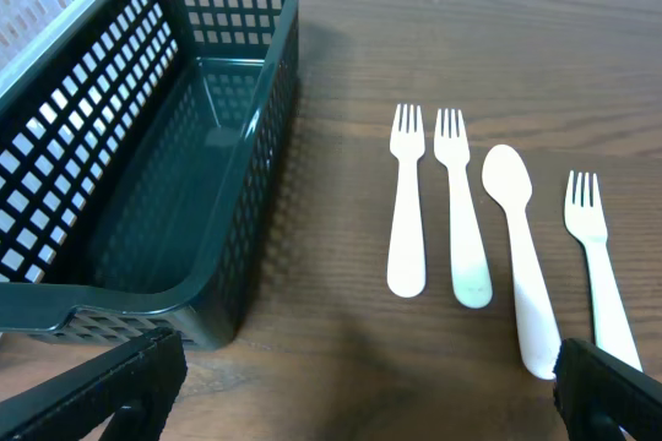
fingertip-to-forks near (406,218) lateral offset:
right: 2.5 cm
